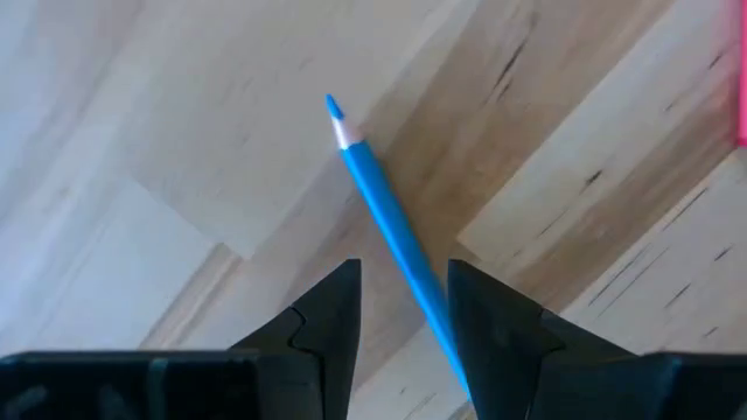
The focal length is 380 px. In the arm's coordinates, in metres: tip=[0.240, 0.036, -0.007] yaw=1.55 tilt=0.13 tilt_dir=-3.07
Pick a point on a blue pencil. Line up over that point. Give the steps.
Blue pencil: pixel (362, 162)
Spot straight below the gripper: (409, 272)
Gap right in the image ≈ -0.014 m
Gap up in the image ≈ 0.033 m
Image right, in the arm's axes = (cos(yaw), sin(yaw)) = (cos(1.55), sin(1.55)) = (0.021, 1.000)
Image up, in the arm's axes = (-sin(yaw), cos(yaw)) = (-1.000, 0.021)
Move = gap right * image right + gap up * image up = -0.014 * (0.021, 1.000) + 0.033 * (-1.000, 0.021) = (-0.033, -0.013) m
Goal = tip + move = (0.240, 0.036) + (-0.033, -0.013) = (0.207, 0.023) m
Distance to move = sqrt((-0.033)^2 + (-0.013)^2) = 0.035 m
Already lined up (within 0.02 m)? 0.035 >= 0.02, so no
